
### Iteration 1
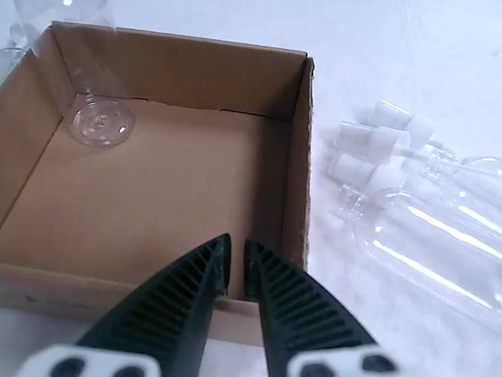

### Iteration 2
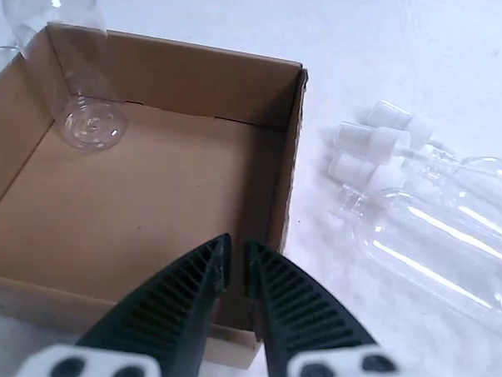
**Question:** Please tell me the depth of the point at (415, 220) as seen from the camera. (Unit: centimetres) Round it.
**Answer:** Roughly 22 centimetres from the viewpoint.

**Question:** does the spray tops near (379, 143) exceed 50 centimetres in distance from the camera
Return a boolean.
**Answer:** False

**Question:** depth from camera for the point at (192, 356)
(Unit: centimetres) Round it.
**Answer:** Looks like 10 centimetres.

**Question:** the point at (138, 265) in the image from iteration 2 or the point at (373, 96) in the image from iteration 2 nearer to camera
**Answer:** The point at (138, 265) in the image from iteration 2 is closer to the camera.

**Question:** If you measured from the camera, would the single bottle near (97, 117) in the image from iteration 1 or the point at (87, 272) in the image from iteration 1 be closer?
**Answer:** The point at (87, 272) in the image from iteration 1 is closer.

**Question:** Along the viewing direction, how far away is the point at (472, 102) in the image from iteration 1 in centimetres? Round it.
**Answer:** Estimated at 28 centimetres.

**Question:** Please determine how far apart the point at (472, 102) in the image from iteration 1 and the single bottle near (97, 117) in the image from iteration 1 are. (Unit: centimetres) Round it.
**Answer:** Best guess: 27 centimetres.

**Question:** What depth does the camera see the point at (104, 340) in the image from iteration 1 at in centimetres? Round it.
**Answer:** 8 centimetres.

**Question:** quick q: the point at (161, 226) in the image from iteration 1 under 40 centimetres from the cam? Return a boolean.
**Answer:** True

